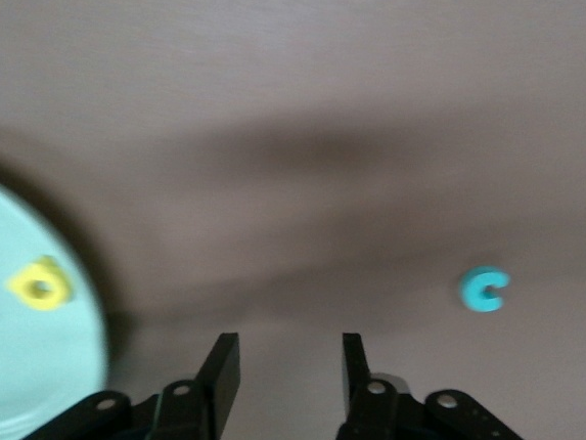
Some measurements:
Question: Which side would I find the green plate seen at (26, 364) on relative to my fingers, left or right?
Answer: Easy: left.

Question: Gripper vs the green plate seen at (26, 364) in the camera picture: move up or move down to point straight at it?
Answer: I'd say down.

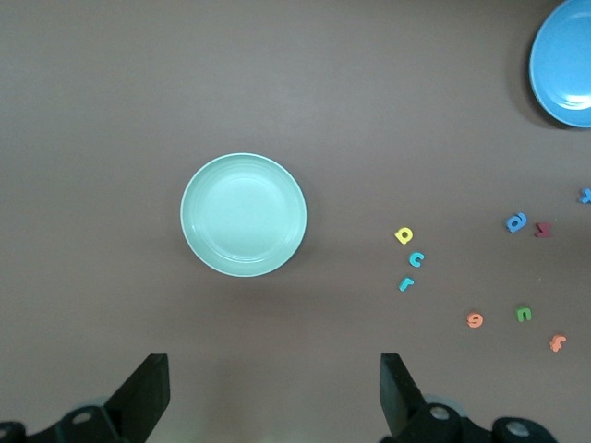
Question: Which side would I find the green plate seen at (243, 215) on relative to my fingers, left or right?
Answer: Easy: left.

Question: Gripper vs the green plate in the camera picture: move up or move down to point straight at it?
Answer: I'd say up.

